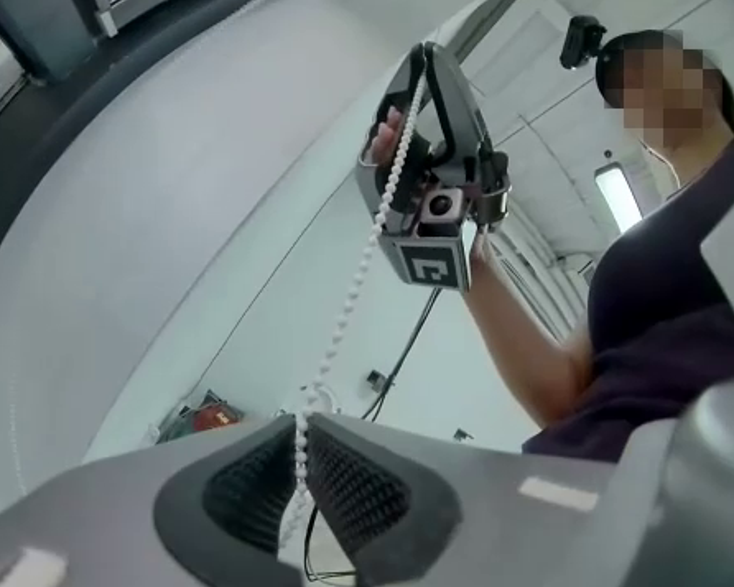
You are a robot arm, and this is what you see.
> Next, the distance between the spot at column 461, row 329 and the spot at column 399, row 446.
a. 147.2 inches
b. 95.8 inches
b.
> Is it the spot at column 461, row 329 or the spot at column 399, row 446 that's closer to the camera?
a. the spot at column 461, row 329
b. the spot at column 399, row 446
b.
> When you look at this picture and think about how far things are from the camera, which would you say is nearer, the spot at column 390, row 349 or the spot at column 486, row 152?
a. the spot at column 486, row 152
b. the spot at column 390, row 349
a.
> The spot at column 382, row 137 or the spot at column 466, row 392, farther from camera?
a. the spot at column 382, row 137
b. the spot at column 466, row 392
b.
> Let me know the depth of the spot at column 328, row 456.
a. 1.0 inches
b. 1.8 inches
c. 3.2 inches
c.
